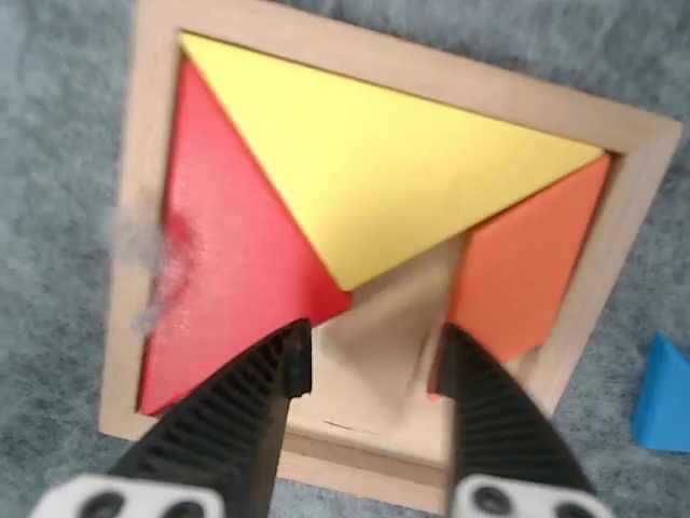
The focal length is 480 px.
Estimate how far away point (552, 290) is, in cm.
12.0
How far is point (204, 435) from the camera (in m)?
0.086
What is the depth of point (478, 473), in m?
0.081
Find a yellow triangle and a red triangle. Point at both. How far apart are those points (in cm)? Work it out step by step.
Yellow triangle: pixel (382, 172), depth ≈ 11.2 cm
Red triangle: pixel (245, 274), depth ≈ 12.1 cm
Offset across the image ≈ 4.1 cm
Depth offset = 12.1 − 11.2 = 0.9 cm
Distance = √(offset across the image² + depth offset²) = √(4.1² + 0.9²) = 4.2 cm
